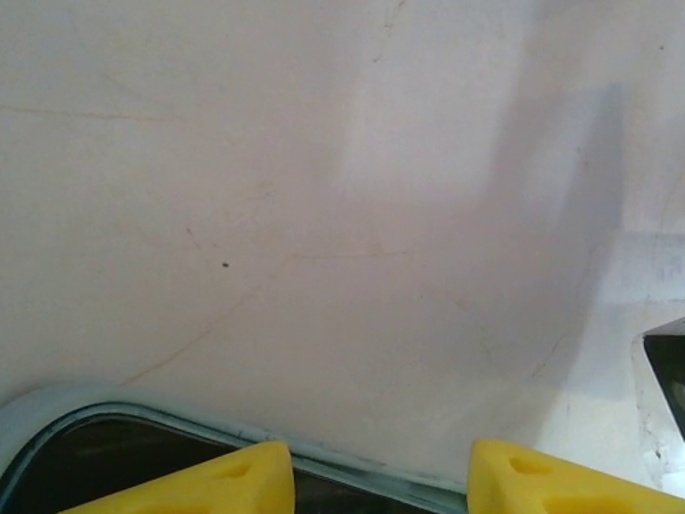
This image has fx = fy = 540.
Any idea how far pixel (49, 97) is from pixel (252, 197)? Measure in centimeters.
~4.1 cm.
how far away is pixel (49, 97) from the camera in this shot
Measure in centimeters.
~8.7 cm.
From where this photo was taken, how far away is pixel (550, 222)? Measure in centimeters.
~22.3 cm.
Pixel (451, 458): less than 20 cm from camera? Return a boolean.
True
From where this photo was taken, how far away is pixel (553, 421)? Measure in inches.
~8.9 in.
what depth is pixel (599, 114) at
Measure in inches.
~10.5 in.
